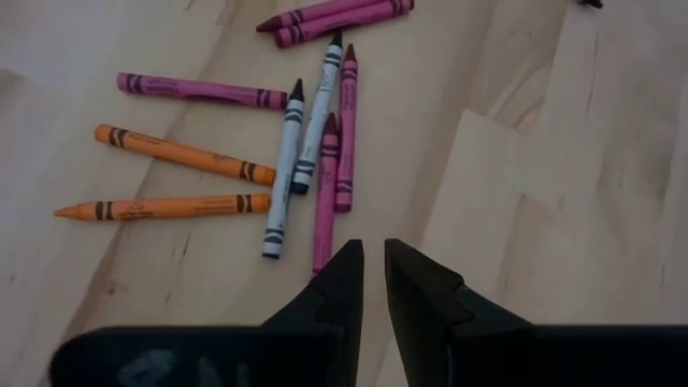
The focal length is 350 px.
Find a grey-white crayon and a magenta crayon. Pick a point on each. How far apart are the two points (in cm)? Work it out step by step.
Grey-white crayon: at (333, 58), depth ≈ 18.4 cm
Magenta crayon: at (134, 84), depth ≈ 16.5 cm
Gap in the image plane ≈ 9.6 cm
Depth gap = 18.4 − 16.5 = 1.9 cm
Total distance = √(gap in the image plane² + depth gap²) = √(9.6² + 1.9²) = 9.8 cm
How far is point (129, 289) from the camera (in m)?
0.155
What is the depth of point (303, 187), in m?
0.170
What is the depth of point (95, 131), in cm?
15.9
